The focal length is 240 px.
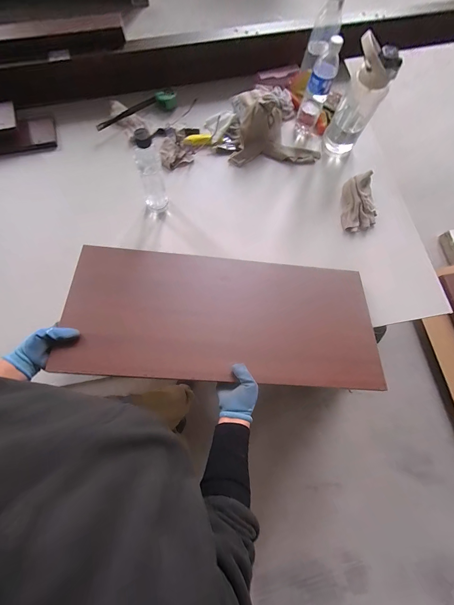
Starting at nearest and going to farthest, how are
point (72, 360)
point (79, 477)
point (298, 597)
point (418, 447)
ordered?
point (79, 477), point (72, 360), point (298, 597), point (418, 447)

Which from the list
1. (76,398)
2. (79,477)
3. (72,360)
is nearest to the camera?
(79,477)

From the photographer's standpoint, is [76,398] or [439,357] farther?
[439,357]

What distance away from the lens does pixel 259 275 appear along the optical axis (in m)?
0.668

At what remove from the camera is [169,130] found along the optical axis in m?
0.852

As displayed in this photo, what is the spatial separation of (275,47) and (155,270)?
1045mm

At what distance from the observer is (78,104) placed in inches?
33.76

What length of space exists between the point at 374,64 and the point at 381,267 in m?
0.534

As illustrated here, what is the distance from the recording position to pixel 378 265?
2.583 ft

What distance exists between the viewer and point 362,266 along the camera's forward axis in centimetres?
78.6

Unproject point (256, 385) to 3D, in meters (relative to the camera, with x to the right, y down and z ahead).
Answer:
(0.058, 0.176, 0.500)

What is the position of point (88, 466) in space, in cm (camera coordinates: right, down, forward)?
(-13.2, 15.6, 21.0)

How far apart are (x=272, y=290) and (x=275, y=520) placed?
1.388 metres

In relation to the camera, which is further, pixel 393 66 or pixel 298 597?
pixel 298 597

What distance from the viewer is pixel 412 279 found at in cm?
77.6

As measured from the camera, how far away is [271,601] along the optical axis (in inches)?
38.66

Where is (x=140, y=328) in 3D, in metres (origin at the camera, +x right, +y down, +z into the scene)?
(-0.198, 0.062, 0.531)

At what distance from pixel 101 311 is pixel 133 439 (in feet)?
1.144

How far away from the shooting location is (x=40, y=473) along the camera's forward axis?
18.3cm

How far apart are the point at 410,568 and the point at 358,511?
346 mm

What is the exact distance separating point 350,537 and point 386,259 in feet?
4.500

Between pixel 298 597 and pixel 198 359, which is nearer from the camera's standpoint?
pixel 198 359

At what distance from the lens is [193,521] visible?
0.239 meters
